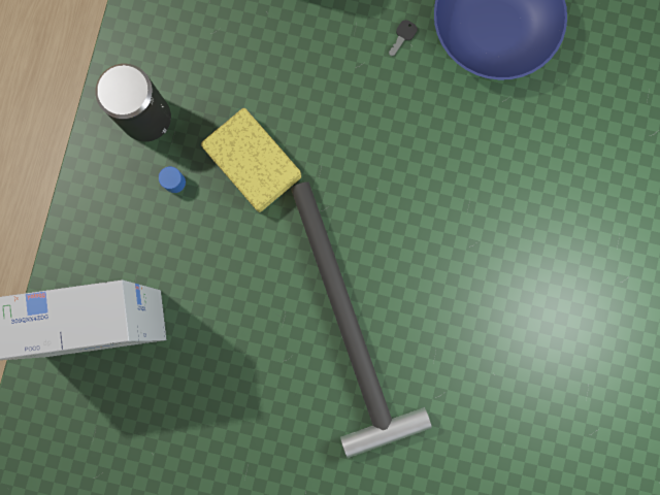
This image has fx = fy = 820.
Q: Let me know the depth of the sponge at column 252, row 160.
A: 102.6 cm.
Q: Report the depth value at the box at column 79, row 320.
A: 84.9 cm.
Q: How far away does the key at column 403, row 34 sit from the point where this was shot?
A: 107.6 cm.
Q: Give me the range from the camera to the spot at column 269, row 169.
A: 102.5 cm.
